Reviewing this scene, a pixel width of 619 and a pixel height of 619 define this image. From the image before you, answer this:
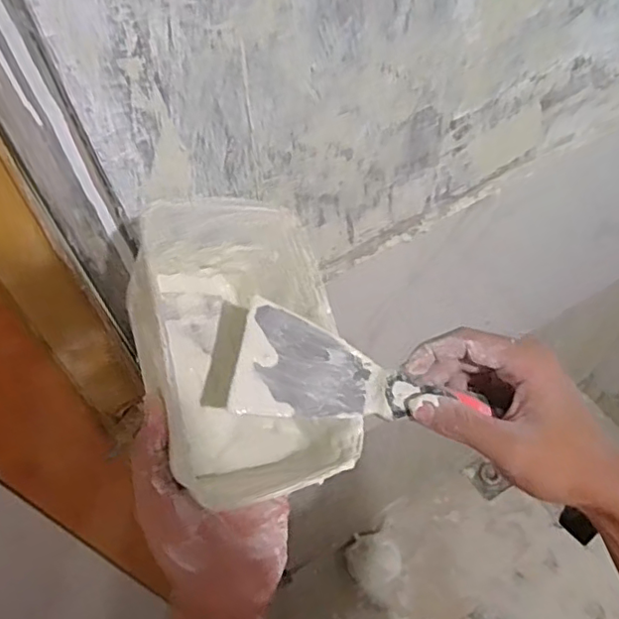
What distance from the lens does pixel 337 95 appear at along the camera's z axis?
0.420 m

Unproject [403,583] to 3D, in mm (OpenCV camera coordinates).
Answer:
(227, 665, 1429)

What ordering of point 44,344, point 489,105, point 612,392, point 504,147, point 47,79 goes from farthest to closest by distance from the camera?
point 612,392 → point 504,147 → point 489,105 → point 44,344 → point 47,79

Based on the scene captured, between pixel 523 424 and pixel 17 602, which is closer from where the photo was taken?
pixel 523 424

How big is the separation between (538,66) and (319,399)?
0.374 m

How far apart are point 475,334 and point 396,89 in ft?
0.670

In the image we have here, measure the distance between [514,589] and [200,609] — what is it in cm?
130.2

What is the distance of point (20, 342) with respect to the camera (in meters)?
0.415

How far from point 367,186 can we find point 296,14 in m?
0.182

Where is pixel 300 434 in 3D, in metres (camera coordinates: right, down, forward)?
(-0.006, 0.081, 0.379)

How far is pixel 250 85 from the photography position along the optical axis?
37.5 cm

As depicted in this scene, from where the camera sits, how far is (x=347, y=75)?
411mm

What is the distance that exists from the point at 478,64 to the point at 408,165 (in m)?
0.097

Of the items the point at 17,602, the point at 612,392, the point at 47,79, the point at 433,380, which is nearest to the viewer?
the point at 47,79

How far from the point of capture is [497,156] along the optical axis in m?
0.597

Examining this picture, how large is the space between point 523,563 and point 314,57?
1367mm

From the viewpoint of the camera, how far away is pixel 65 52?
0.995ft

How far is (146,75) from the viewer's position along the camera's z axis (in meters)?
0.334

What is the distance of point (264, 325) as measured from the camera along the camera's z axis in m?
0.358

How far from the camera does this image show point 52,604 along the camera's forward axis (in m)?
1.401

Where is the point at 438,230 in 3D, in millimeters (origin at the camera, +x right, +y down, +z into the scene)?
(137, -83, 623)

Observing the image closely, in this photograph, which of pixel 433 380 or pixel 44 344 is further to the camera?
pixel 44 344

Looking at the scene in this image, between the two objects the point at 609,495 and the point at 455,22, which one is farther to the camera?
the point at 455,22
